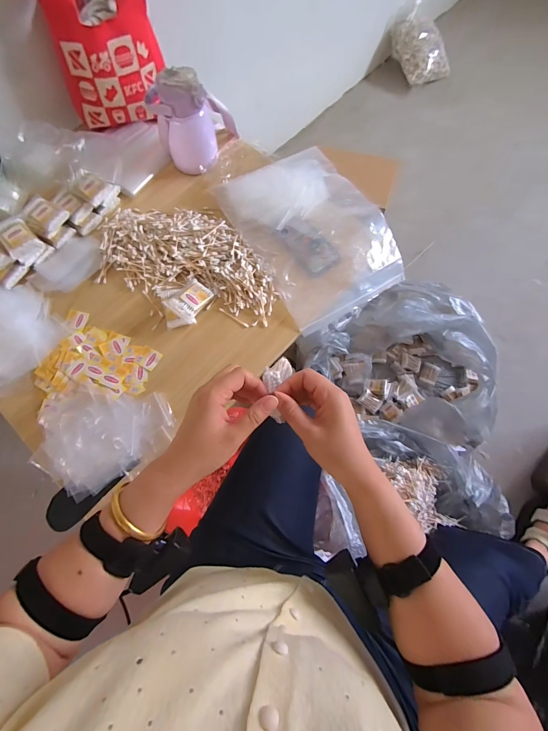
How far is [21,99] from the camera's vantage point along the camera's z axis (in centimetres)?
68.4

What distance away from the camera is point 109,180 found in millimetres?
659

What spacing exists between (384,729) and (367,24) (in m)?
2.076

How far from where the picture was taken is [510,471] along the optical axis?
101.5 centimetres

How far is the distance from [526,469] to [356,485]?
101.3 cm

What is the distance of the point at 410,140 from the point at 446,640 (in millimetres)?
1765

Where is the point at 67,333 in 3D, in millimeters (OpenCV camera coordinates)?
(-392, -60, 621)

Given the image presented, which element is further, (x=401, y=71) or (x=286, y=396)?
(x=401, y=71)

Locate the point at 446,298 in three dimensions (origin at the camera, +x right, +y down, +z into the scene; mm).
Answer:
(576, -224, 1091)

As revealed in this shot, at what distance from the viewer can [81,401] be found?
1.867 feet

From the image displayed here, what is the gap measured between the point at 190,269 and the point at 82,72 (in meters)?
0.446

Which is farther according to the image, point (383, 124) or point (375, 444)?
point (383, 124)

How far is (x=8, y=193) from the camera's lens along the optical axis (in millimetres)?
658

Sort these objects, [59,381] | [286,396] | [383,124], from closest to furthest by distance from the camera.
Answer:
1. [286,396]
2. [59,381]
3. [383,124]

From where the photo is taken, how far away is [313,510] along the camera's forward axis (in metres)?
0.542

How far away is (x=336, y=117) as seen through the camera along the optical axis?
154.6cm

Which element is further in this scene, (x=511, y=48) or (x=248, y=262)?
(x=511, y=48)

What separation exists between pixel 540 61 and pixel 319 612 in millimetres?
2494

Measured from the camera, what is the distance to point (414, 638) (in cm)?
29.6

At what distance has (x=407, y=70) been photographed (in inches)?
59.49

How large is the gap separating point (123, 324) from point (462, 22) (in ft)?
7.943

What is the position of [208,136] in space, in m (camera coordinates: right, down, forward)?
(-0.139, -0.487, 0.696)

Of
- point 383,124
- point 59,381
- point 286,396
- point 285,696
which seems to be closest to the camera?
point 285,696
